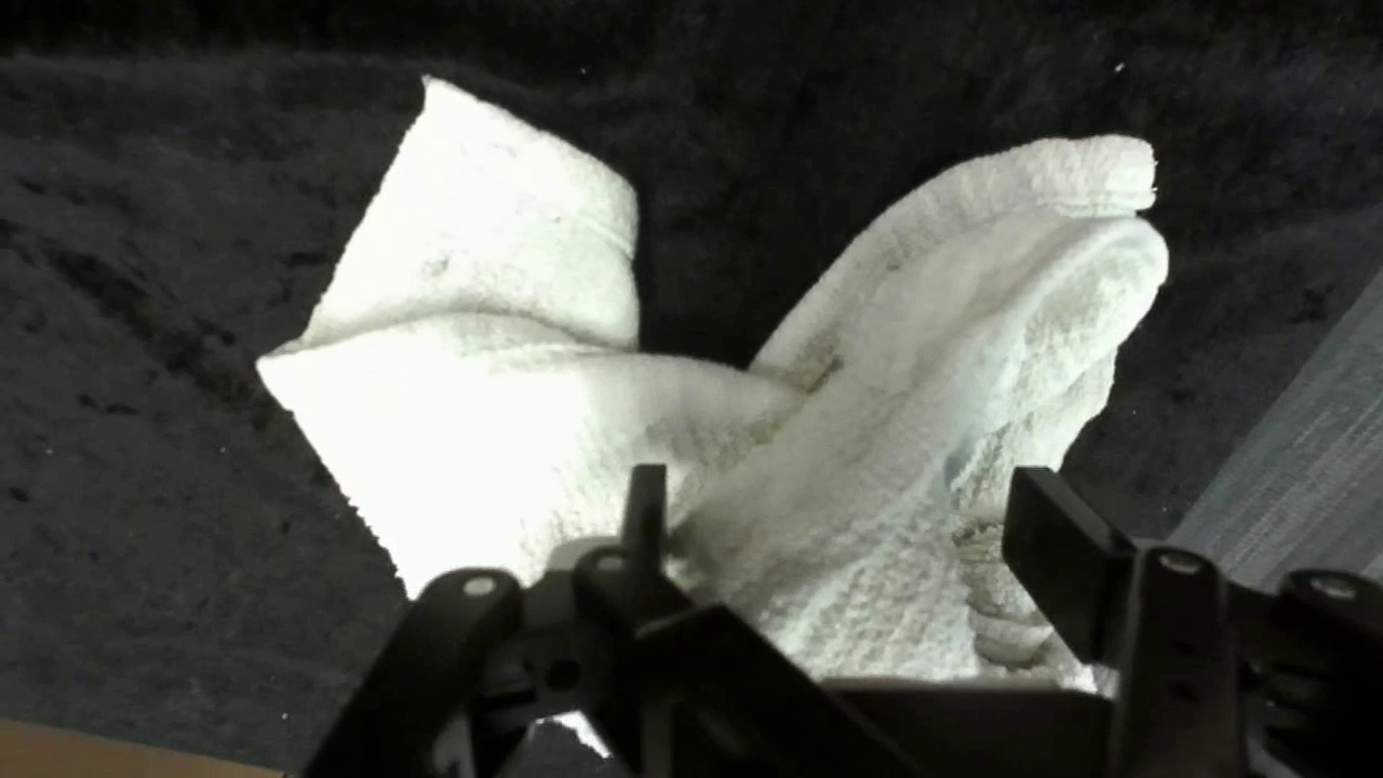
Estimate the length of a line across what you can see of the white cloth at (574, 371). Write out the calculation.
Real span: about 19.8 cm
Edges: (279, 347), (1094, 416)
Span in the image = sqrt((1094 - 279)^2 + (416 - 347)^2) = 818 px
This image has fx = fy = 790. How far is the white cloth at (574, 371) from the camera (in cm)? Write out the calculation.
Depth = focal length * real span / span in the image = 790 * 19.8 / 818 = 19.1 cm
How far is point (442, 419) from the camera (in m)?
0.177
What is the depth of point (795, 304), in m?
0.204
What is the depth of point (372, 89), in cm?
17.5
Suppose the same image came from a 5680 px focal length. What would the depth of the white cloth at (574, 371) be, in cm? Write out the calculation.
Depth = focal length * real span / span in the image = 5680 * 19.8 / 818 = 137.5 cm
